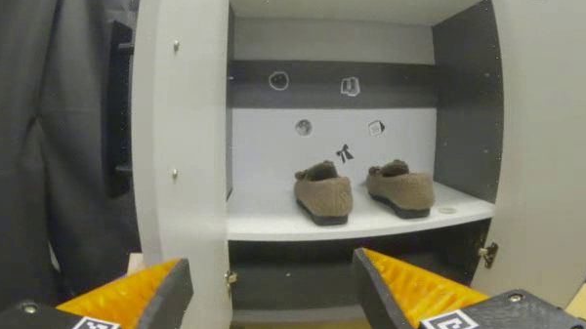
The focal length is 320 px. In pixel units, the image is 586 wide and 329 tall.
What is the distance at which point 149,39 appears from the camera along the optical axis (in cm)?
16.7

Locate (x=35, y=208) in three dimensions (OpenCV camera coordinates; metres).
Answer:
(-0.931, 0.252, 0.870)

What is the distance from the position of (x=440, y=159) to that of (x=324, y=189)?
37.5 cm

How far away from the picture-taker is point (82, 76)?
2.965 feet

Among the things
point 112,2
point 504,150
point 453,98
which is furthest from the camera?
point 112,2

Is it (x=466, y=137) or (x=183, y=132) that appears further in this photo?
(x=466, y=137)

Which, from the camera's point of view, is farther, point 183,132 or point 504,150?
point 504,150

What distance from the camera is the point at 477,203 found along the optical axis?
1.866 feet

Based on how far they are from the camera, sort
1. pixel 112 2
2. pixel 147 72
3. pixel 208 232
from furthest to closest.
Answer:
pixel 112 2
pixel 208 232
pixel 147 72

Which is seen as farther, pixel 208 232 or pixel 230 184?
pixel 230 184

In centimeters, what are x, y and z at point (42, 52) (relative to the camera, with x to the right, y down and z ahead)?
(-93.4, -42.3, 81.5)

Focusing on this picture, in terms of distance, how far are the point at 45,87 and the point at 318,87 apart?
0.994 metres

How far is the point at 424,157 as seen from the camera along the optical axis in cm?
77.0

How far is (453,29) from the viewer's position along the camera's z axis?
60.0 cm

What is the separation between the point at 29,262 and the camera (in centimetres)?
82.1

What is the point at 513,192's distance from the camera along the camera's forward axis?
17.99 inches

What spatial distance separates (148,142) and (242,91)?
54.0cm

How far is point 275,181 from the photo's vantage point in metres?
0.750

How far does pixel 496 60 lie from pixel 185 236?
1.988ft

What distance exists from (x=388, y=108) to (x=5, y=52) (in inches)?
47.09

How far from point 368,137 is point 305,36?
1.031 ft

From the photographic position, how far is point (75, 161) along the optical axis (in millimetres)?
947

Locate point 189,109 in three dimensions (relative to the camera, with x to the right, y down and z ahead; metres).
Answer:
(-0.090, -0.052, 0.258)
